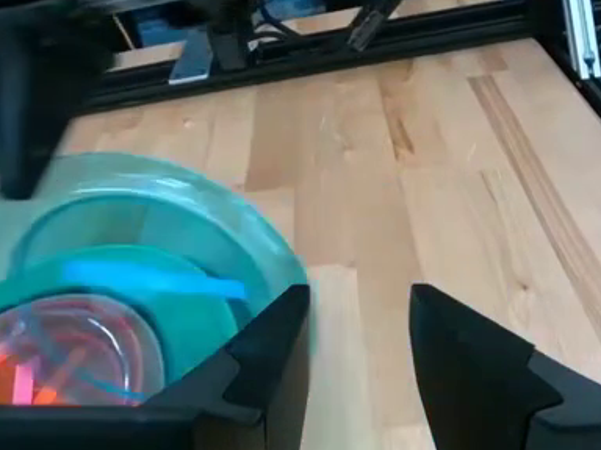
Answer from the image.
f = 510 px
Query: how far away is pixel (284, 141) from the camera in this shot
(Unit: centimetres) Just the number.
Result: 50.7
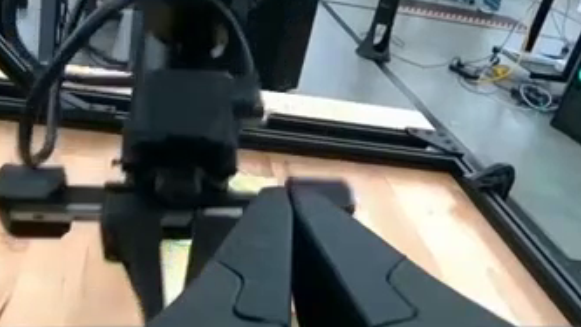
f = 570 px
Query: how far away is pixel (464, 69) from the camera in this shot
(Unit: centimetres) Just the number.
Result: 394.6
